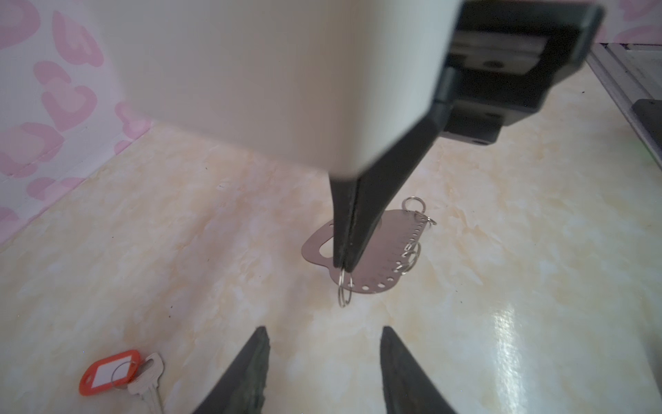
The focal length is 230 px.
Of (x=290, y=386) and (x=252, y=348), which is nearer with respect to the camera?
(x=252, y=348)

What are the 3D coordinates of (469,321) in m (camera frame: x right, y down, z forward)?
(0.119, 0.086, 0.186)

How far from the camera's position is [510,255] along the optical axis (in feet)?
0.705

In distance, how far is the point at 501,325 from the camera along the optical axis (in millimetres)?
182

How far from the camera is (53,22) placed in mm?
306

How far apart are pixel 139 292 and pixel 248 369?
0.729 feet

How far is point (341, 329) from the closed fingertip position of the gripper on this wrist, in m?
0.107

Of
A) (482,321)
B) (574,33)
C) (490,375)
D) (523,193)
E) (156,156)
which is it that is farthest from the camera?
(156,156)

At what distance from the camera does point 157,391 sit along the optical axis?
17.6 cm

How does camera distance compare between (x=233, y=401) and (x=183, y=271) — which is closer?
(x=233, y=401)

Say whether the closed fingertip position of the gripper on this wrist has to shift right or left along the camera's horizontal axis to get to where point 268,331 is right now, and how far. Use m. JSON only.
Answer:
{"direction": "left", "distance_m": 0.044}

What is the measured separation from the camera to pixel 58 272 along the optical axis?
0.815 ft

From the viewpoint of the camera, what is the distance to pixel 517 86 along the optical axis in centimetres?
7.8

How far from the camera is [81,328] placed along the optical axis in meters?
0.209

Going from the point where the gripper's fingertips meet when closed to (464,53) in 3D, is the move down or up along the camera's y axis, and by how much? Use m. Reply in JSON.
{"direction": "up", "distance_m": 0.095}

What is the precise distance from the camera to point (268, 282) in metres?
0.220

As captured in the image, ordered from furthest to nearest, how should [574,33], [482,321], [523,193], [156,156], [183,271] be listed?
[156,156]
[523,193]
[183,271]
[482,321]
[574,33]

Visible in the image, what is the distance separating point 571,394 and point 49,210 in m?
0.564

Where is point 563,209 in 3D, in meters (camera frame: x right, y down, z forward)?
(0.250, 0.003, 0.239)

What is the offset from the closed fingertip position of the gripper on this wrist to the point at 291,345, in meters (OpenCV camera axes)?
(-0.024, 0.053, 0.092)

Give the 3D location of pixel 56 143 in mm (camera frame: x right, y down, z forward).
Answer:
(-379, -84, 330)

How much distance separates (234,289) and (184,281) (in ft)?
0.178

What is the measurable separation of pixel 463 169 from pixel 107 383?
1.294 feet

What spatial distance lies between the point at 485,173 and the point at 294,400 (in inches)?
11.63

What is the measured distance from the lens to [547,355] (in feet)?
0.551

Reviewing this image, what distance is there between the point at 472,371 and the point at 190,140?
43.7cm

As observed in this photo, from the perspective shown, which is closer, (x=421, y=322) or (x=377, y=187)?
(x=377, y=187)
